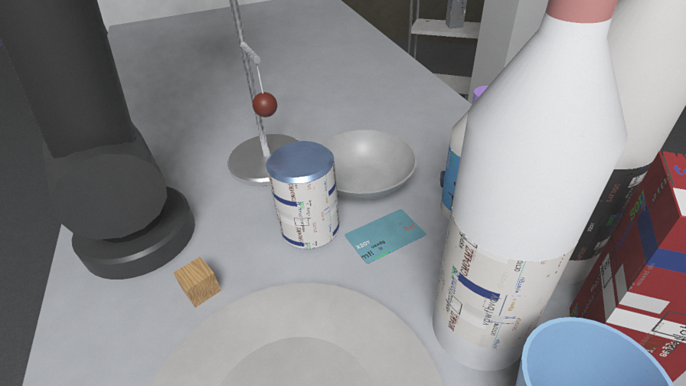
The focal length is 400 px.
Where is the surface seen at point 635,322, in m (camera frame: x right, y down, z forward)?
(0.214, 0.094, 0.295)

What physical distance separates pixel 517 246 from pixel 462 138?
0.656 feet

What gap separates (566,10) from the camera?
0.628ft

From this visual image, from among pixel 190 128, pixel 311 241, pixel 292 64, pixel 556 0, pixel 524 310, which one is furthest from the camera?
pixel 292 64

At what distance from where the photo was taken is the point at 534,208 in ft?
0.762

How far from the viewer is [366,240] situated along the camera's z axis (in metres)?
0.488

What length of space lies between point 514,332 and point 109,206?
39.2cm

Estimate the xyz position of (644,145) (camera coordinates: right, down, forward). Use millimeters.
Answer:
(231, -37, 310)

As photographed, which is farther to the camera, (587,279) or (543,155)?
(587,279)

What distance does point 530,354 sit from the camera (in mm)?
284

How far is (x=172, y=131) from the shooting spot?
70.0cm

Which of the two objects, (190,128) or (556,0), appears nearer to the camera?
(556,0)

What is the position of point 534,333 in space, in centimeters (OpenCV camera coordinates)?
(13.0, 9.6, 27.5)

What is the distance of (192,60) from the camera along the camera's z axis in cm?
92.6

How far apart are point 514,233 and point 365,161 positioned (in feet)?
1.192

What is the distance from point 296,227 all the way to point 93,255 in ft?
0.739

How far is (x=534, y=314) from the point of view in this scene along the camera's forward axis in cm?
31.0

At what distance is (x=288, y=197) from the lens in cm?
42.6

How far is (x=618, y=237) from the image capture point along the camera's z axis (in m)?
0.318

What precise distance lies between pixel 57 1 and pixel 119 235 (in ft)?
0.743

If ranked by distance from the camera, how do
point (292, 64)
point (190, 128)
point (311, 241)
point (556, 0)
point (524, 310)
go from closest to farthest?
point (556, 0)
point (524, 310)
point (311, 241)
point (190, 128)
point (292, 64)

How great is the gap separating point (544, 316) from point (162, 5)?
1.235 metres

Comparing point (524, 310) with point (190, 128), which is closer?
point (524, 310)
